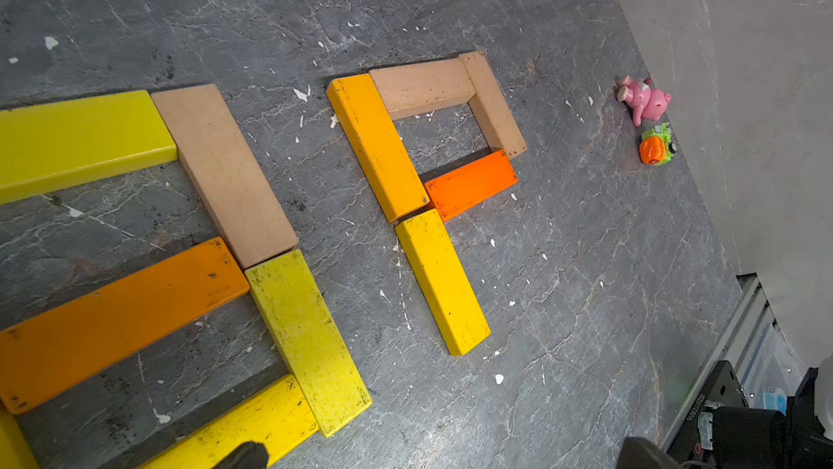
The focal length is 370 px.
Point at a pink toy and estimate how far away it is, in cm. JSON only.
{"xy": [646, 100], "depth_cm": 45.1}
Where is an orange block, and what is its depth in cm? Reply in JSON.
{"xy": [37, 358], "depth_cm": 13.6}
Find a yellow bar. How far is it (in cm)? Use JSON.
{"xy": [19, 152], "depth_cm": 14.5}
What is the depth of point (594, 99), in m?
0.426
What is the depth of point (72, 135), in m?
0.155
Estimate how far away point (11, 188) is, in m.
0.143
